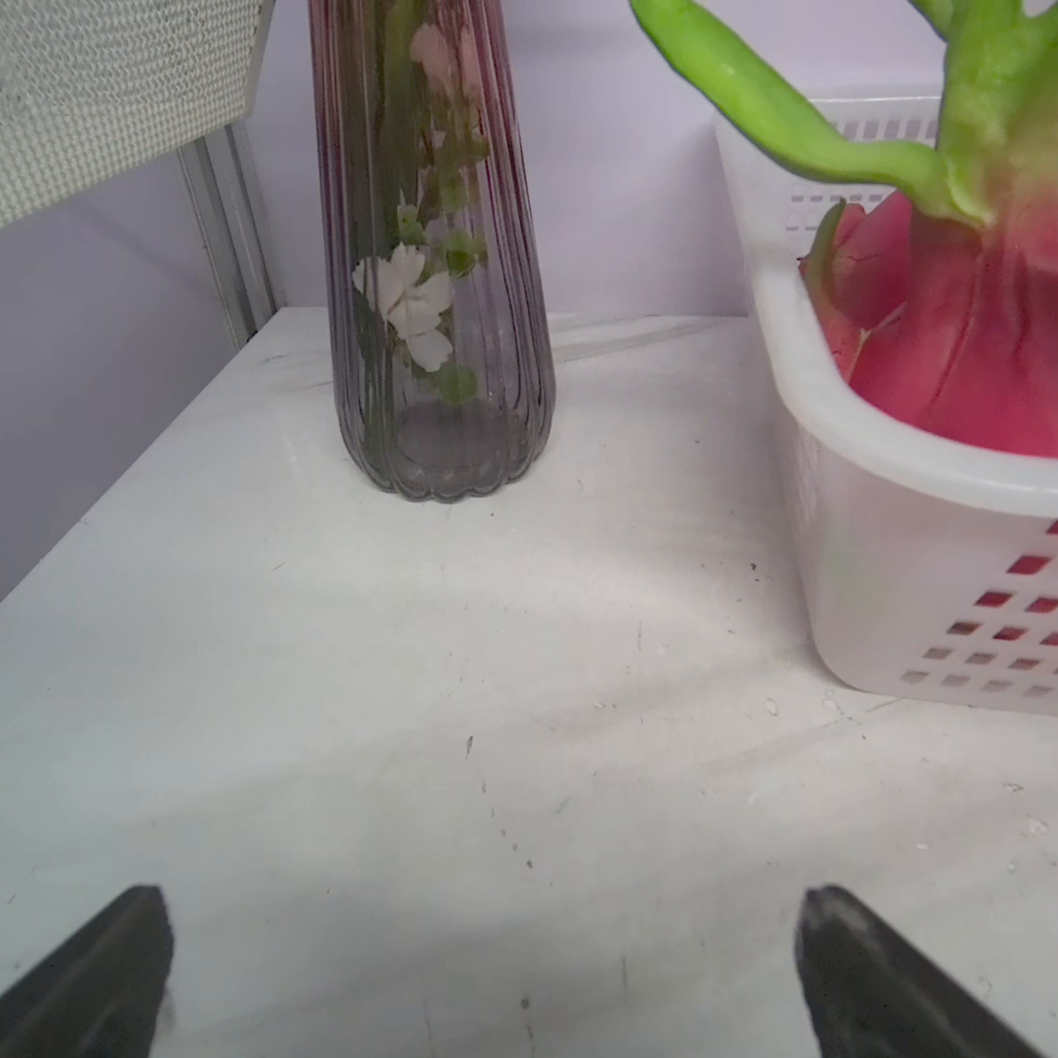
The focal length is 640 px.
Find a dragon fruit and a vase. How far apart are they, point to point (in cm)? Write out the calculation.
Dragon fruit: at (1042, 302), depth ≈ 14.5 cm
Vase: at (441, 338), depth ≈ 24.5 cm
Offset across the image ≈ 14.7 cm
Depth offset = 24.5 - 14.5 = 10.0 cm
Distance = sqrt(offset across the image^2 + depth offset^2) = sqrt(14.7^2 + 10.0^2) = 17.8 cm
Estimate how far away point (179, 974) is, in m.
0.160
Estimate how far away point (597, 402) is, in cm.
33.2
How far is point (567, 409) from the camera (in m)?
0.331
